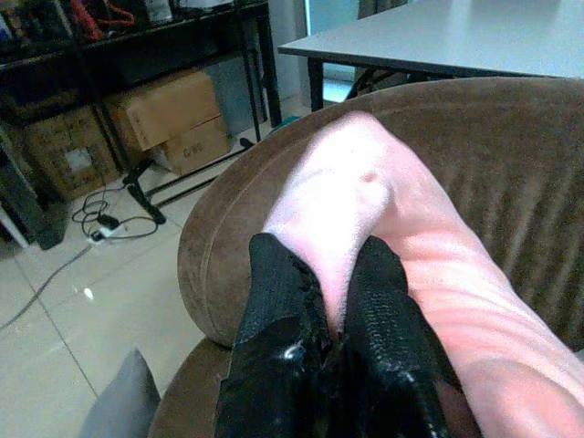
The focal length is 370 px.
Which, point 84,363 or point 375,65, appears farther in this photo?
point 84,363

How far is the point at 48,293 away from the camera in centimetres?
128.0

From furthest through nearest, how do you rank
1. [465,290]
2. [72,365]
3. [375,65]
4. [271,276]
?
[72,365] → [375,65] → [465,290] → [271,276]

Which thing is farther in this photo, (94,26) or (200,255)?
(94,26)

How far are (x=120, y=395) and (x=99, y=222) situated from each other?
3.407 feet

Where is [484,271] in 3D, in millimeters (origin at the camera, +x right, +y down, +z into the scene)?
(63, 18, 122)

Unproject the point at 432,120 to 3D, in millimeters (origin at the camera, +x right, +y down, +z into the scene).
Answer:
(190, -129, 503)

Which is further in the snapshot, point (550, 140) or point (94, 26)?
point (94, 26)

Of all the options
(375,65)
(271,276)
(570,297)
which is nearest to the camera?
(271,276)

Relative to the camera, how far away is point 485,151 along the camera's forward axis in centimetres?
46.9

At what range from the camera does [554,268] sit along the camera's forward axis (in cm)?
43.5

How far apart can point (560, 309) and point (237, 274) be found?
403 mm

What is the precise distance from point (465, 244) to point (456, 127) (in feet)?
1.339

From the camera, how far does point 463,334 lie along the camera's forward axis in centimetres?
9.2

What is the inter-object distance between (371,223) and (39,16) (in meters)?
1.770

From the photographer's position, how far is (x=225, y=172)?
0.571m

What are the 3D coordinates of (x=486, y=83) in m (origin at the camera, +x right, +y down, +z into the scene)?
(0.264, -0.180, 0.504)

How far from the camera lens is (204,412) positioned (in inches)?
20.76

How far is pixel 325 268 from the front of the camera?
71 mm

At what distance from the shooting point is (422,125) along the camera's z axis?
1.663 feet

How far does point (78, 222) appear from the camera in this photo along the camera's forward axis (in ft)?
5.200

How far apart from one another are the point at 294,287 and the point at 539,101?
1.692ft

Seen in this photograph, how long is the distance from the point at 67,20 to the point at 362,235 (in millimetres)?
1487
